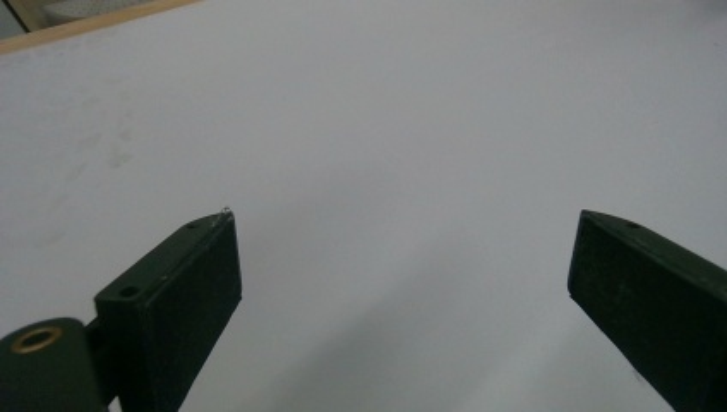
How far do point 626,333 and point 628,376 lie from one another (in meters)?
0.08

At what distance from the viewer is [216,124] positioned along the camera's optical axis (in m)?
0.23

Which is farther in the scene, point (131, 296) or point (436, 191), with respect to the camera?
point (436, 191)

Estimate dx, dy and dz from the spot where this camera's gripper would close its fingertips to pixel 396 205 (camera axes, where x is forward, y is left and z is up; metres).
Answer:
(0.077, -0.007, 0.007)

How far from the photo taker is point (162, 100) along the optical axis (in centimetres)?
25.1

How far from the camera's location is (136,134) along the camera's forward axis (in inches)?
8.96

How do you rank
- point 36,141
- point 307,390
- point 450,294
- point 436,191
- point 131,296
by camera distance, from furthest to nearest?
point 36,141
point 436,191
point 450,294
point 307,390
point 131,296

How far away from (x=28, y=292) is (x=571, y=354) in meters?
0.23

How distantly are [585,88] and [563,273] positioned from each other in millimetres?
157

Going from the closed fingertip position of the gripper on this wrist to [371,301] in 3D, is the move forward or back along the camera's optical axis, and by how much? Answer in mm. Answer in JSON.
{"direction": "forward", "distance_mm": 44}

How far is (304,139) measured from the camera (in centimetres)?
22.3

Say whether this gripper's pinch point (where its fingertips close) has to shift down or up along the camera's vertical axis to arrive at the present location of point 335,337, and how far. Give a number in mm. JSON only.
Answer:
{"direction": "down", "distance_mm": 46}

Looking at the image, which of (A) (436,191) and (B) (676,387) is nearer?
(B) (676,387)

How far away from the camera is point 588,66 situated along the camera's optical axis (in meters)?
0.27

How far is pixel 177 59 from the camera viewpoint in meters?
0.28

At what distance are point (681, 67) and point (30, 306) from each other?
0.42m

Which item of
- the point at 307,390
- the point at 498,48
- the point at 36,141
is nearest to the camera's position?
the point at 307,390

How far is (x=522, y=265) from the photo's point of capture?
0.17m

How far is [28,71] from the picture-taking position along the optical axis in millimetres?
275

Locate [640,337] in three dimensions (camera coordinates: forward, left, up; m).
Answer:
(0.074, -0.056, -0.027)

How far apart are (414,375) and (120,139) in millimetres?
215

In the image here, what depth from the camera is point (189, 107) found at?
24.5cm

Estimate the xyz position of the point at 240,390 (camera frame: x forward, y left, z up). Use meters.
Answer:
(0.135, 0.044, -0.068)

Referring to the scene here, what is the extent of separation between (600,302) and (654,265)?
18 millimetres

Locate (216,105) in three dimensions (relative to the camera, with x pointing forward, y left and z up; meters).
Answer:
(0.246, 0.097, 0.066)

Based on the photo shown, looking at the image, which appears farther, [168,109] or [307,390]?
[168,109]

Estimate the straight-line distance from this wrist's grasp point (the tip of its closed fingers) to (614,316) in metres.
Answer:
0.06
